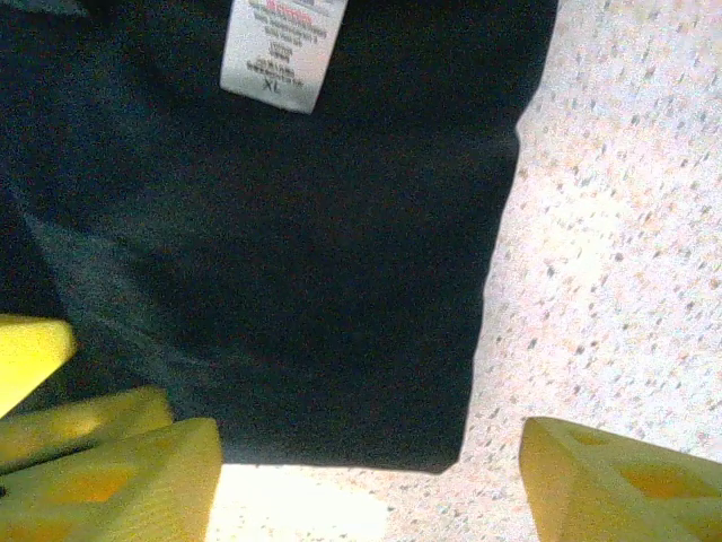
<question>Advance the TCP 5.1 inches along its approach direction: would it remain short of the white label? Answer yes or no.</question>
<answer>no</answer>
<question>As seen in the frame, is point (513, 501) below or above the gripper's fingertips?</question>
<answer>below</answer>
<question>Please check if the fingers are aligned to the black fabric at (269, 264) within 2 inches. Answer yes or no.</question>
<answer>yes</answer>
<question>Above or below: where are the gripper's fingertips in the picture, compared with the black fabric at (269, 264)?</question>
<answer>below</answer>
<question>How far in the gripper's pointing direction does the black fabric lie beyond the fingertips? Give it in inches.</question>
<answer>2.8 inches</answer>
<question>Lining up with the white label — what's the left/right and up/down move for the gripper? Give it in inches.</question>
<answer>1.1 inches left; 3.0 inches up</answer>
